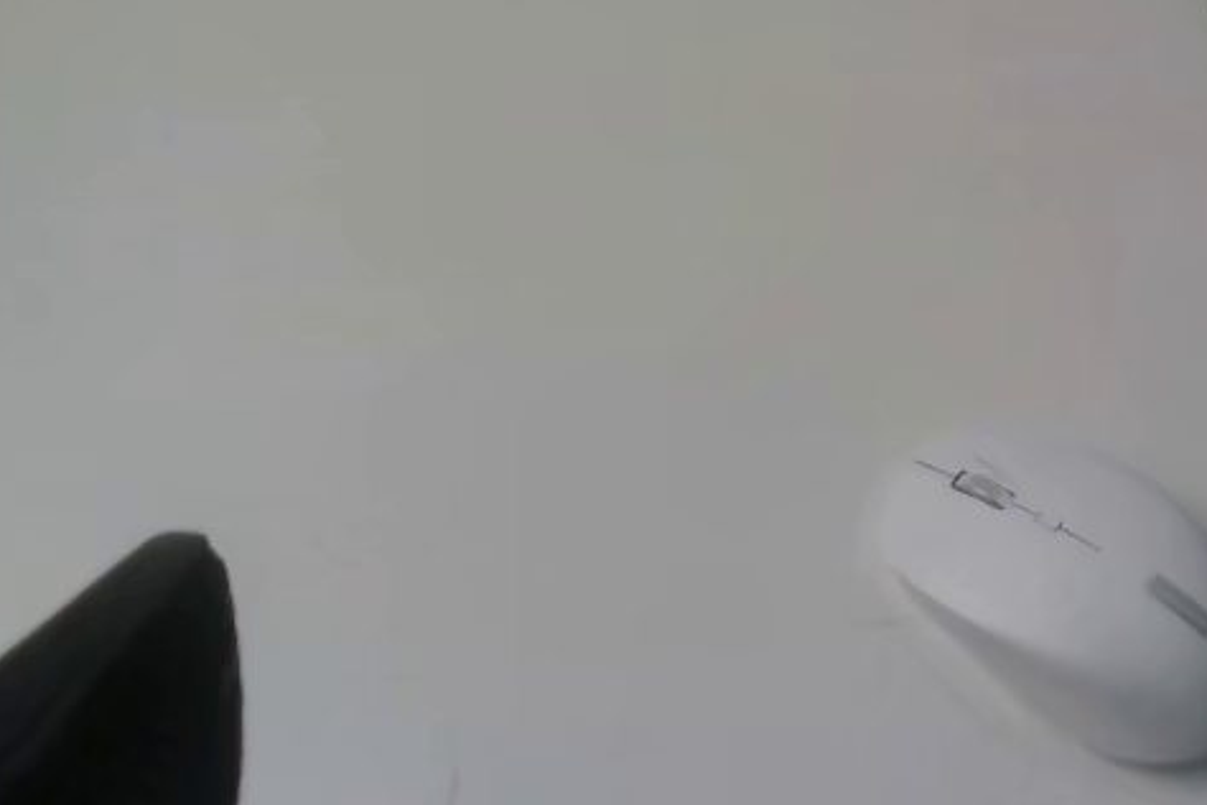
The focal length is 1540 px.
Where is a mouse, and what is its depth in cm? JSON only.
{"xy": [1075, 592], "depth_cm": 37.1}
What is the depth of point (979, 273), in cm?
46.1
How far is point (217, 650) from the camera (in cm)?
10.7
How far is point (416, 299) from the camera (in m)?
0.454
